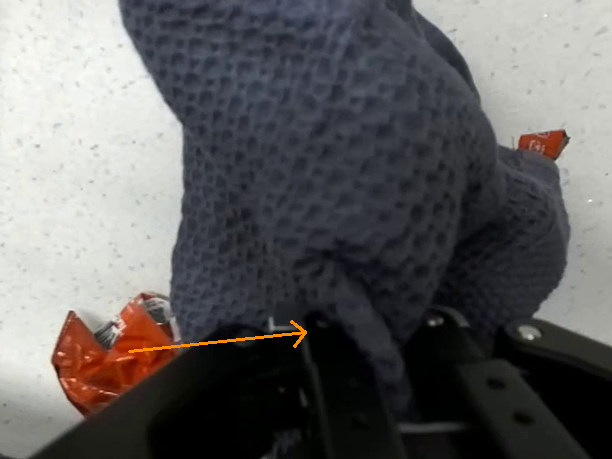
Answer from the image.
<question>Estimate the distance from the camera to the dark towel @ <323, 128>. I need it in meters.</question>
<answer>0.119</answer>
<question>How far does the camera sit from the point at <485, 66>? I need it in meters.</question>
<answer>0.276</answer>
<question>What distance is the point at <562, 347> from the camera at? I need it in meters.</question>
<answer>0.118</answer>
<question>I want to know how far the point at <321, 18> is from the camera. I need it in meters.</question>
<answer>0.117</answer>
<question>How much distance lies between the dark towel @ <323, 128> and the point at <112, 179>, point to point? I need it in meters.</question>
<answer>0.201</answer>
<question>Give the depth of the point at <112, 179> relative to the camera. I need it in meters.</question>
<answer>0.292</answer>
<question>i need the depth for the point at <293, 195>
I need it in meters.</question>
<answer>0.124</answer>
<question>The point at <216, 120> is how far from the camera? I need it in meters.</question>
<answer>0.127</answer>
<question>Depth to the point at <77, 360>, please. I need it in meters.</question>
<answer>0.304</answer>
